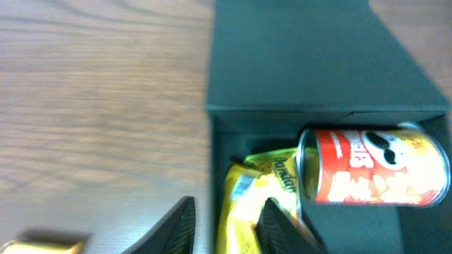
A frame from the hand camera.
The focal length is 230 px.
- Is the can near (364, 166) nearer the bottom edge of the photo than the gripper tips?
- no
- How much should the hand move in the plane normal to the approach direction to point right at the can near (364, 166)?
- 11.1 cm right / 3.8 cm down
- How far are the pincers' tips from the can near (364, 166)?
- 14.3 cm
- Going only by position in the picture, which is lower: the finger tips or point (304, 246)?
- point (304, 246)
